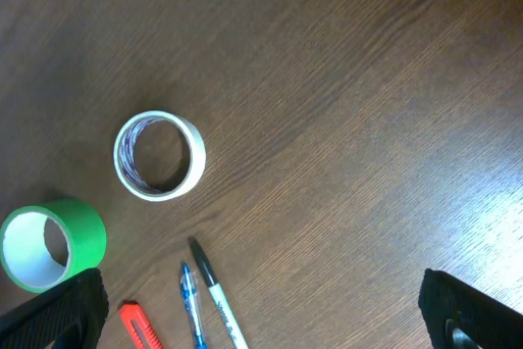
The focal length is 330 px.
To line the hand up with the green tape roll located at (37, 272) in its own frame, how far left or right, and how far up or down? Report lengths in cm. left by 24.9 cm / down by 18.3 cm
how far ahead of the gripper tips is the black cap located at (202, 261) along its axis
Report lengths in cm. 19.9 cm
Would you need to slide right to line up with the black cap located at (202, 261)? nope
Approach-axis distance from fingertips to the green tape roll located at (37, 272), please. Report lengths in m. 0.201 m
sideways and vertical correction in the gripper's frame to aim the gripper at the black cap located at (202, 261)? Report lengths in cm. left by 6.8 cm / down by 16.5 cm
